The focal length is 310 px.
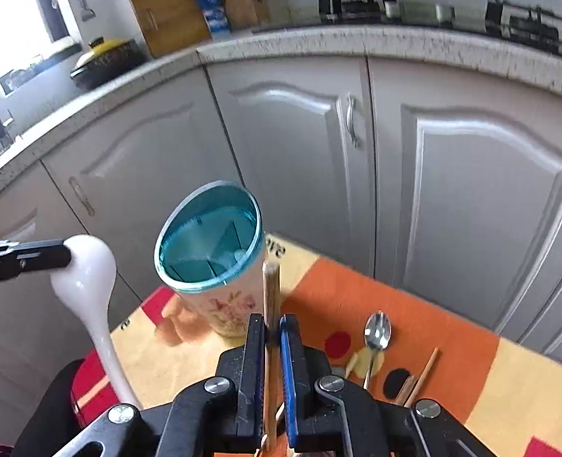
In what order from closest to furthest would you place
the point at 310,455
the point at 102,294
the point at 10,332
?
the point at 102,294 → the point at 310,455 → the point at 10,332

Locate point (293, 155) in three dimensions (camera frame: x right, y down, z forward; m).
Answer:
(0.030, -0.177, 0.741)

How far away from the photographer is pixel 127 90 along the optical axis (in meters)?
0.572

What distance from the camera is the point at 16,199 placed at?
46.5cm

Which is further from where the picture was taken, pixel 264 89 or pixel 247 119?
pixel 247 119

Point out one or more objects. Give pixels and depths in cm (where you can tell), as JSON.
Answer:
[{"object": "white ceramic spoon", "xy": [90, 286], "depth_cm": 19.0}, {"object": "wooden chopstick", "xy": [271, 291]}]

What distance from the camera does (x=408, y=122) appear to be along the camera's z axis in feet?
1.592

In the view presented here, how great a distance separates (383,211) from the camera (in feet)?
2.168

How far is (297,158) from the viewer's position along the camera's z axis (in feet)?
2.422

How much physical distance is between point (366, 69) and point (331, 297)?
0.381 meters

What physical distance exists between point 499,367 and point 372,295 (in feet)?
0.601

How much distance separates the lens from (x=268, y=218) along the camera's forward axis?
1.024 m

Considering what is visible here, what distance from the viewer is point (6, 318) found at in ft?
1.599

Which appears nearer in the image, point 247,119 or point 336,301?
point 336,301

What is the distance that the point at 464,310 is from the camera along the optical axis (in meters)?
0.653

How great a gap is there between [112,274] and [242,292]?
130mm

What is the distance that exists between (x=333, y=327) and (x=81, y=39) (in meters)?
1.260

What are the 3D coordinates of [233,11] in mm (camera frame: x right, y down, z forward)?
(-154, -774, 891)
